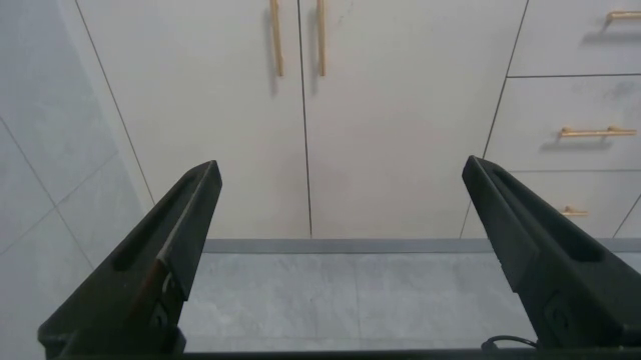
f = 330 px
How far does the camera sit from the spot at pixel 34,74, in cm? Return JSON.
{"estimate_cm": 53.9}
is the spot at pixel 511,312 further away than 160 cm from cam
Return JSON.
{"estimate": false}
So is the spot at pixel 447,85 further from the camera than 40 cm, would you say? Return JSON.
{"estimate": true}
